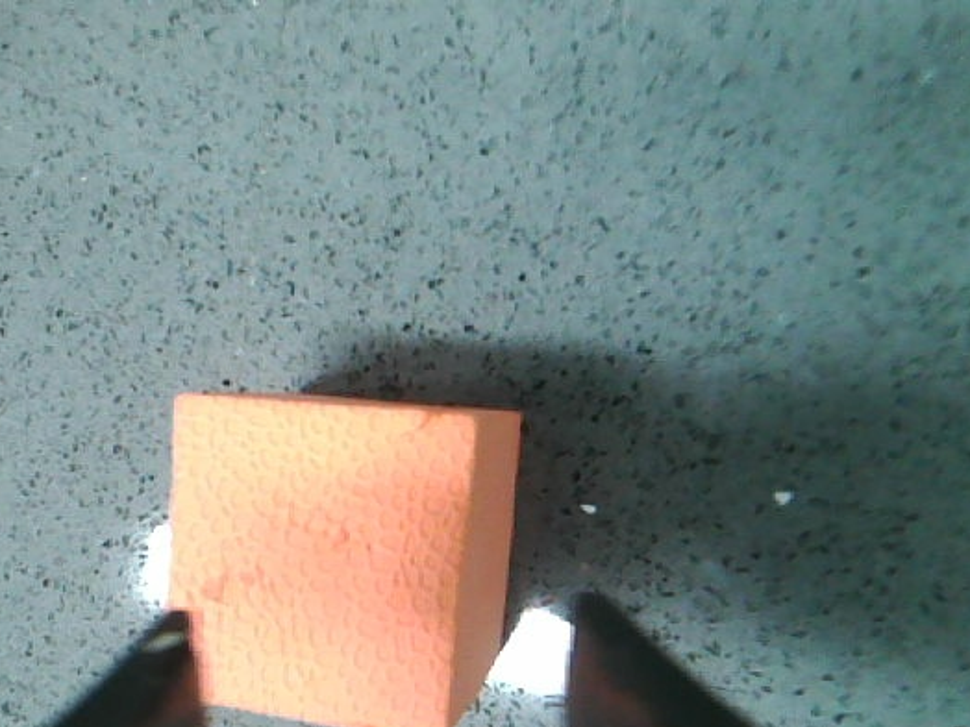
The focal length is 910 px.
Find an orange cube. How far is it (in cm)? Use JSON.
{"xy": [341, 526], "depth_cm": 16.7}
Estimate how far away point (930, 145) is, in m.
0.195
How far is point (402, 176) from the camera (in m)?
0.228
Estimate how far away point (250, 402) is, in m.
0.171
